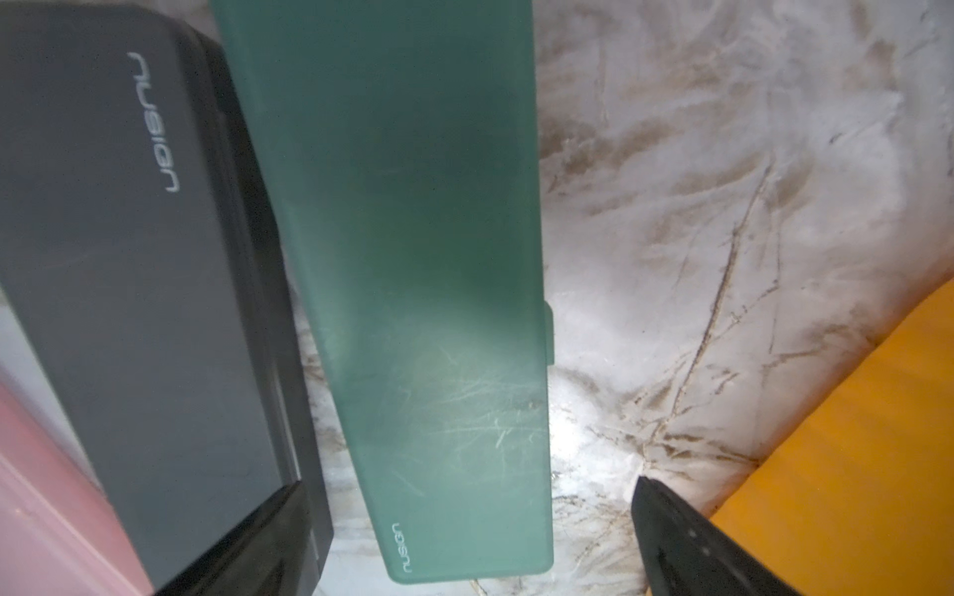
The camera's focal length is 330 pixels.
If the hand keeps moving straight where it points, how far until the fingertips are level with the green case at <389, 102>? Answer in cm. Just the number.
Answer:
2.7
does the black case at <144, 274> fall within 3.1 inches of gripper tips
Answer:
No.
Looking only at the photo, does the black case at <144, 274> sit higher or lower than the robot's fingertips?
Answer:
Higher.
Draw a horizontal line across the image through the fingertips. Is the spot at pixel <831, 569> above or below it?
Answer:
Below.
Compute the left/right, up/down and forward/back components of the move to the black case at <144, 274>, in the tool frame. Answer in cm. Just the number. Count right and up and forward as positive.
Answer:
-9.0, 5.5, 2.3
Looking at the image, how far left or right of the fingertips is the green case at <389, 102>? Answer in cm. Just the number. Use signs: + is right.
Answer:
-1.9
